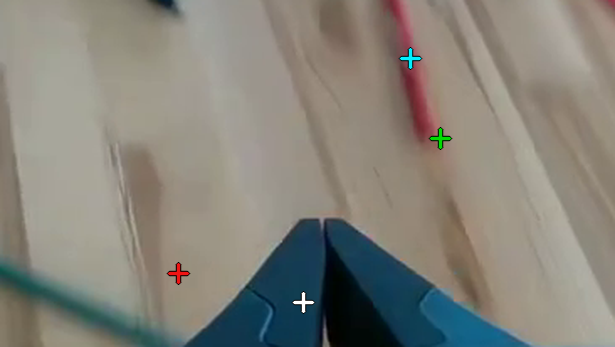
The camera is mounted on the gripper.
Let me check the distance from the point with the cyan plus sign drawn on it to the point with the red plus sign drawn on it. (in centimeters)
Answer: about 14cm
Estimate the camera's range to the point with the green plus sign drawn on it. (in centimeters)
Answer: about 24cm
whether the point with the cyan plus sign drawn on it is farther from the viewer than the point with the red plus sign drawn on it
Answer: yes
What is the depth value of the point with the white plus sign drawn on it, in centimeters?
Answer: about 7cm
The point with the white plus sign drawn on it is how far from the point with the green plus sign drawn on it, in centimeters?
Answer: about 19cm
